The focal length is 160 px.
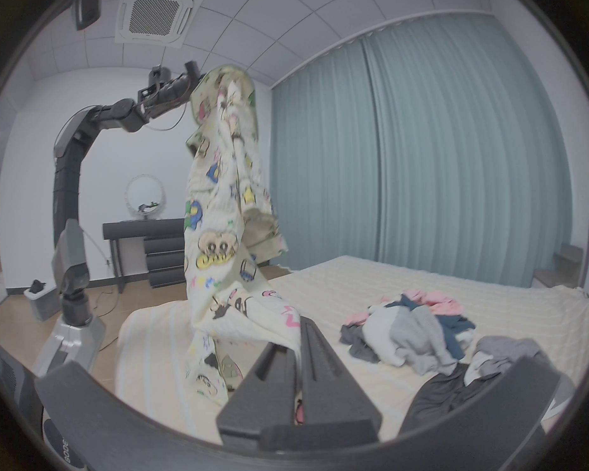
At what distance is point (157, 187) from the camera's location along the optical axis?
1609mm

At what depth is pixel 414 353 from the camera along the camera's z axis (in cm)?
27.9

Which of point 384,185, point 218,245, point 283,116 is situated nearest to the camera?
point 218,245

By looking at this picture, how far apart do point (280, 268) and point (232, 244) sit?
2.218 metres

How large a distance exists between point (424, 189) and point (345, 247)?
889mm

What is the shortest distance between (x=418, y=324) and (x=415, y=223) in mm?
1072

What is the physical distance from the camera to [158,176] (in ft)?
5.268

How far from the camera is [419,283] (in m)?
0.731

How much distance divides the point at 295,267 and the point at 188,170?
1961mm

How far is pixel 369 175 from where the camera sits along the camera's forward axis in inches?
52.73

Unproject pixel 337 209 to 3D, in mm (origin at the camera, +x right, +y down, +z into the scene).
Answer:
(435, -266, 1628)

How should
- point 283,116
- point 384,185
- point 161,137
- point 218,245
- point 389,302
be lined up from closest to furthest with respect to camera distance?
point 218,245 → point 389,302 → point 384,185 → point 161,137 → point 283,116

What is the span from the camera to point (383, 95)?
1.086m

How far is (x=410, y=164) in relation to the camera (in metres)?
1.076

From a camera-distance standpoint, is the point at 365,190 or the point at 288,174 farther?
the point at 288,174

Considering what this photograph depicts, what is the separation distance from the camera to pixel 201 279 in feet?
0.469

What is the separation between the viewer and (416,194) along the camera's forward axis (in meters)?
1.085

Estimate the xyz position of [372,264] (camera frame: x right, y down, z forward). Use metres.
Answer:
(0.562, 0.213, 1.106)

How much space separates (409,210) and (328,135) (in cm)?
113.0

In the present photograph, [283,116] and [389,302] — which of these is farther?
[283,116]

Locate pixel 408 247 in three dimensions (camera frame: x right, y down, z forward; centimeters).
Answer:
(92.9, 10.0, 117.0)

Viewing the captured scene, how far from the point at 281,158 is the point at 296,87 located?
108.2 cm
